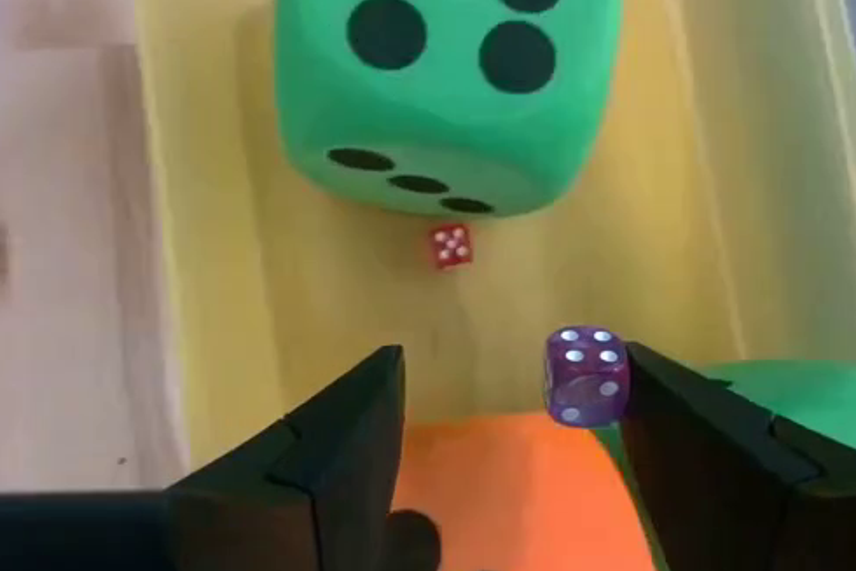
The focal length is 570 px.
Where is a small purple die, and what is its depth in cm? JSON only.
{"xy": [584, 374], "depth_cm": 9.4}
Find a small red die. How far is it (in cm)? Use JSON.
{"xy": [451, 245], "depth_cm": 19.6}
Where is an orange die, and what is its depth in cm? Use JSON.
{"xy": [512, 510], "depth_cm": 11.3}
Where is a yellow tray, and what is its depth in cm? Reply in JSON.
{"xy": [173, 268], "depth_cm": 18.9}
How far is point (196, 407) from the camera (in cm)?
18.6
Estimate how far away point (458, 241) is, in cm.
19.7
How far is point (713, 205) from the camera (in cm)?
22.1
